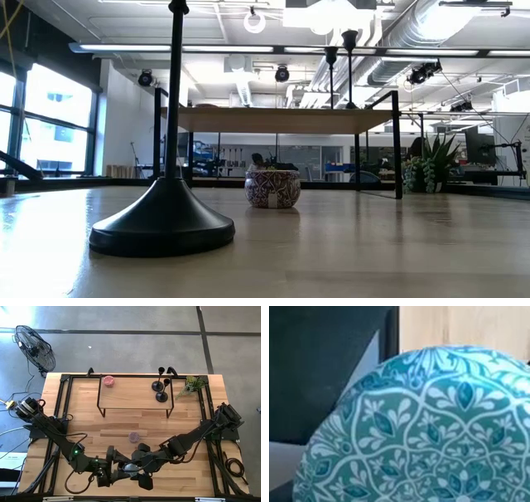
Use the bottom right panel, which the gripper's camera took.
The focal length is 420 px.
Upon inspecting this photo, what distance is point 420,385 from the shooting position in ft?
0.25

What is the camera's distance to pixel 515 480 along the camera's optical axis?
0.07 meters

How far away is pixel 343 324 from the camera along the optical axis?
0.321 ft

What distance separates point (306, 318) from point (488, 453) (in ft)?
0.17

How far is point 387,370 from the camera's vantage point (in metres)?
0.08

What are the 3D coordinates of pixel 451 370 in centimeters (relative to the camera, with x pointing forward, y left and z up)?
(7.6, -1.0, 0.6)

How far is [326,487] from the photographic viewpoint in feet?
0.27

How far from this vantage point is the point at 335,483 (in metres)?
0.08

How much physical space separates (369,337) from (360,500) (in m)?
0.04

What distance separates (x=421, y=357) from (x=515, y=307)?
1.059ft

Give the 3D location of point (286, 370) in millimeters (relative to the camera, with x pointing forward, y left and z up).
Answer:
(88, 24, 7)

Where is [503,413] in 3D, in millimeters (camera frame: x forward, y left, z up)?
(73, -18, -2)

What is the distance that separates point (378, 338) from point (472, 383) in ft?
1.18

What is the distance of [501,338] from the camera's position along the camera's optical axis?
0.37 metres

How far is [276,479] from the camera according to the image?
1.979 ft

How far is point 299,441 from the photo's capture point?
86 mm

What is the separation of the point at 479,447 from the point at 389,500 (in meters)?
0.02
